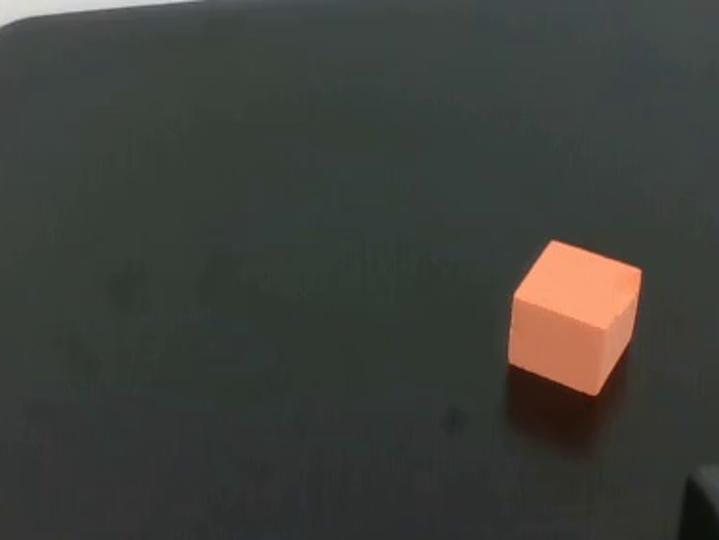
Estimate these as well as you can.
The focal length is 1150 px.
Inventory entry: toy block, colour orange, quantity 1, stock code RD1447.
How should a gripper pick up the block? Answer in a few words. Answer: Grip it by two opposite sides.
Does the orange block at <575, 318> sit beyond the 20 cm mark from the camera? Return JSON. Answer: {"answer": true}
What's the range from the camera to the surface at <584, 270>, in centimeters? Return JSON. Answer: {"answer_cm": 44.6}
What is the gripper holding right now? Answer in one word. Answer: Nothing
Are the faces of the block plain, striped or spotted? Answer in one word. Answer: Plain
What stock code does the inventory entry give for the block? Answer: The stock code for the block is RD1447.
